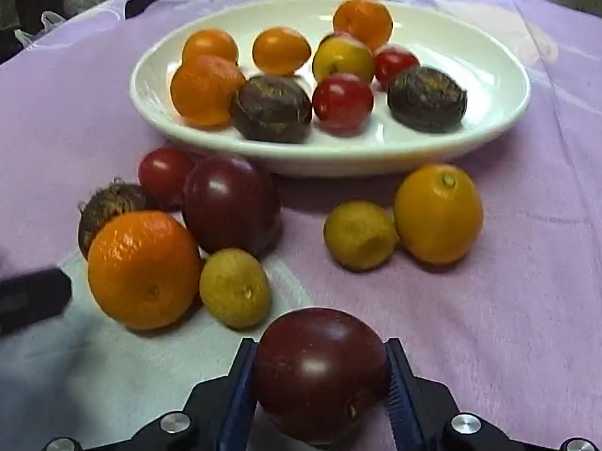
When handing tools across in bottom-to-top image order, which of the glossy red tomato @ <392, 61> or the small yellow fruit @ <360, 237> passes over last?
The glossy red tomato.
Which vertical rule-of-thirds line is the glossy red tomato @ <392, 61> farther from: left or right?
Left.
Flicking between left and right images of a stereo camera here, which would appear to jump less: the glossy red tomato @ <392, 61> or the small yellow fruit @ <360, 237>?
The glossy red tomato.
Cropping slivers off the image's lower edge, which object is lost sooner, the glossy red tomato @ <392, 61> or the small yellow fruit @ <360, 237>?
The small yellow fruit.
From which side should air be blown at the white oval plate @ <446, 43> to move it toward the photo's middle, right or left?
Right.
